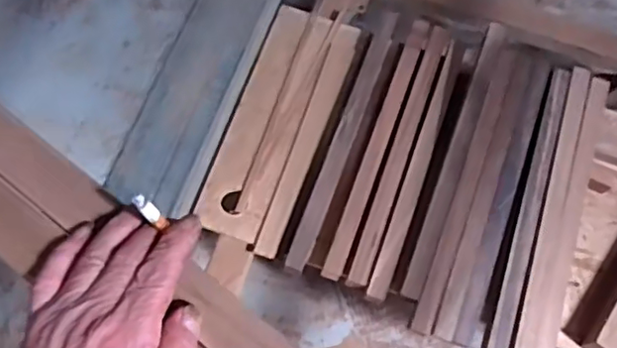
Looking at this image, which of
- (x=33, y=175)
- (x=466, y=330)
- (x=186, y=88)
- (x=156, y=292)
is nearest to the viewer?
(x=156, y=292)

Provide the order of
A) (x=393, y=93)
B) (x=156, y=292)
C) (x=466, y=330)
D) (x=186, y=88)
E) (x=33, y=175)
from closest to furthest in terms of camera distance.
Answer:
(x=156, y=292) → (x=33, y=175) → (x=186, y=88) → (x=466, y=330) → (x=393, y=93)

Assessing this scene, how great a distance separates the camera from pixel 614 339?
0.89 metres

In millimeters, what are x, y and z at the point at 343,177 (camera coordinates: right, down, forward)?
(55, 6, 976)

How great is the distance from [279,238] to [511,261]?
35.2 centimetres

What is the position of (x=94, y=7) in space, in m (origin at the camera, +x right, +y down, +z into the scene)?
(-0.459, -0.357, 1.310)

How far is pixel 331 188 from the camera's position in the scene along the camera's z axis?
3.190 ft

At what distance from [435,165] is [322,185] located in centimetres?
18.2

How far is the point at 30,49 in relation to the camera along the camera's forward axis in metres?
1.30

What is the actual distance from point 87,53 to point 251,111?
0.52 meters

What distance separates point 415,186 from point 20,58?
895 millimetres

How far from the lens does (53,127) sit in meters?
1.35

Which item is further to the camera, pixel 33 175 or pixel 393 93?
pixel 393 93

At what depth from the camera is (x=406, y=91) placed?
104.6 centimetres

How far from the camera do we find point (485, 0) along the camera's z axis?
1.26 meters

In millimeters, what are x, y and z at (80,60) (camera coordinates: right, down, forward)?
(-499, -247, 1333)

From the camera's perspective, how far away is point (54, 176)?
0.38 metres

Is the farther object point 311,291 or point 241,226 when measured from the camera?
point 311,291

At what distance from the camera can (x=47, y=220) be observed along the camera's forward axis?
36.9cm

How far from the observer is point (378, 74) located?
1058 mm

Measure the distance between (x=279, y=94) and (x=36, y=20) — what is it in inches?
23.96

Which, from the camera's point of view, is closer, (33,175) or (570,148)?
(33,175)

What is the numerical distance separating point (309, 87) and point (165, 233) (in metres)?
0.74
